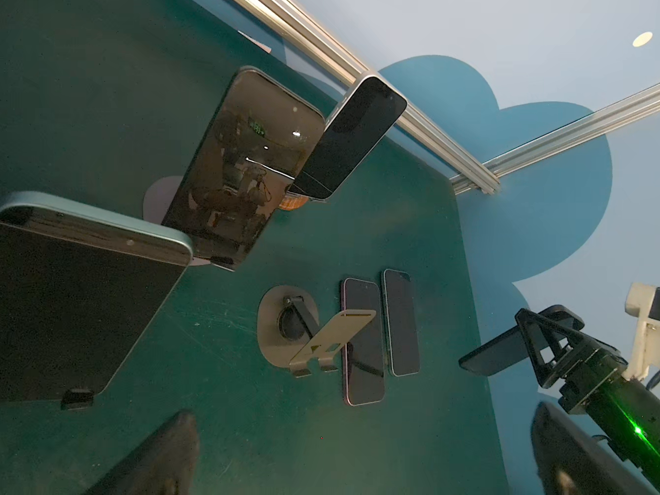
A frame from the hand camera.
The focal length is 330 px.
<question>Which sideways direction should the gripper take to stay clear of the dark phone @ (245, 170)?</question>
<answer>right</answer>
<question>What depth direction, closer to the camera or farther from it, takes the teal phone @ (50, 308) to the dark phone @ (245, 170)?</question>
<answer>farther</answer>
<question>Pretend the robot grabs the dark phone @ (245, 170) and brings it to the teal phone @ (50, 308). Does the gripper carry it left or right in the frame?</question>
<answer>left</answer>
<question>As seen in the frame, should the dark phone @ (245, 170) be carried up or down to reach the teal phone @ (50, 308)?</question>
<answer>down</answer>
